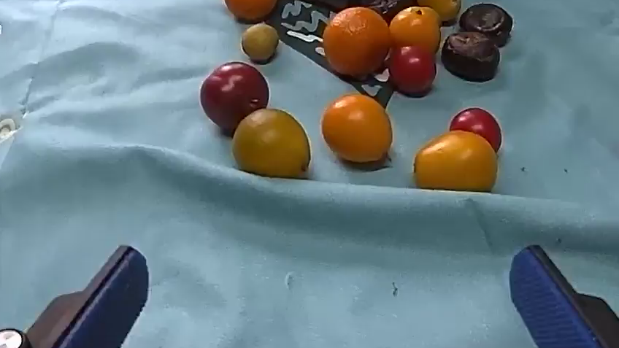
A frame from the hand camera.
### With the gripper opened to 1.9 inches, will the orange-yellow fruit @ <357, 127> fit between the fingers? (yes/no)
Yes

